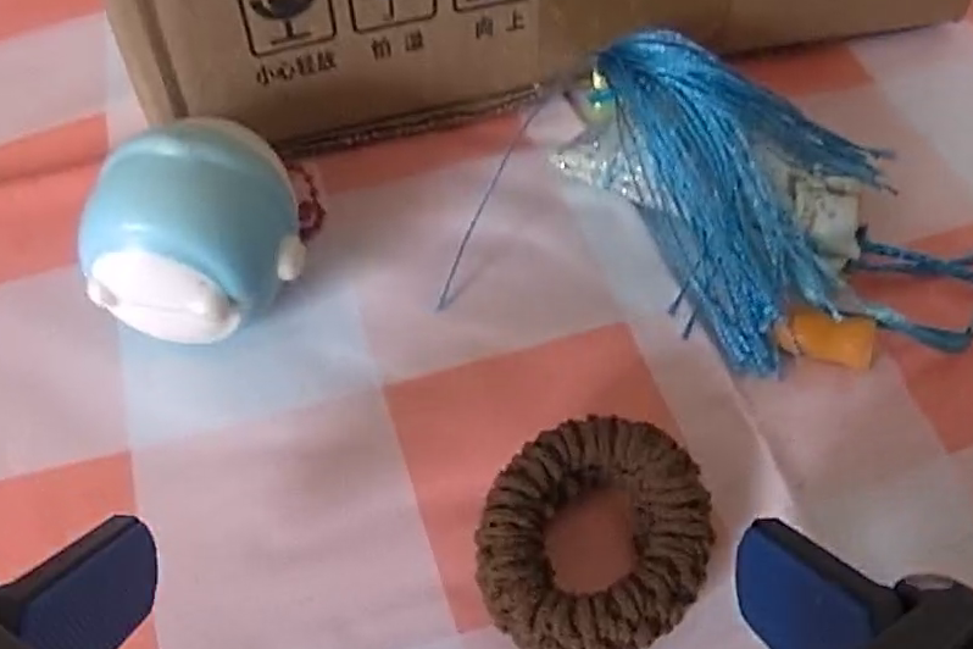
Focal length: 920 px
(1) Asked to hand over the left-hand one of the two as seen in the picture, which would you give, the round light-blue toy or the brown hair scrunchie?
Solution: The round light-blue toy
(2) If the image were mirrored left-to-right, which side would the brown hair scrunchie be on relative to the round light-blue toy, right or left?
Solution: Left
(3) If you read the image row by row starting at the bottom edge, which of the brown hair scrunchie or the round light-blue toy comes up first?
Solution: The brown hair scrunchie
